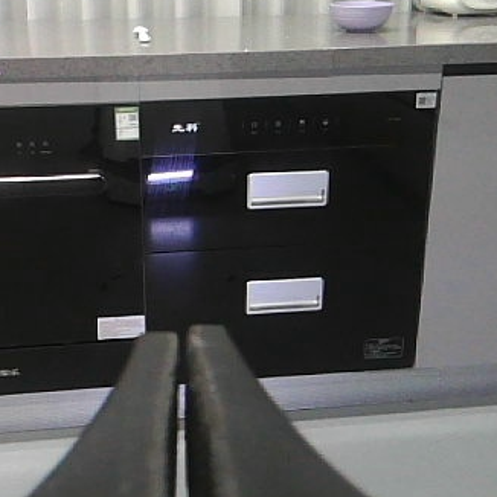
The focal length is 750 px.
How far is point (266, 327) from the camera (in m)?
1.59
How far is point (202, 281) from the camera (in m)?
1.54
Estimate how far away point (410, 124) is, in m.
1.47
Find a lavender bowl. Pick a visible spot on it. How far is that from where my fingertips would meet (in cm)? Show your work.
Where the fingertips would meet: at (178, 376), depth ~ 12.0 cm
Lavender bowl: at (357, 16), depth ~ 156.2 cm
Ahead = object depth - fingertip depth = 156.2 - 12.0 = 144.2 cm
Right of the fingertips ~ 37.2 cm
Down from the fingertips ~ -38.6 cm
Total distance = sqrt(ahead**2 + right**2 + down**2) = sqrt(144.2**2 + 37.2**2 + (-38.6)**2) = 153.8 cm
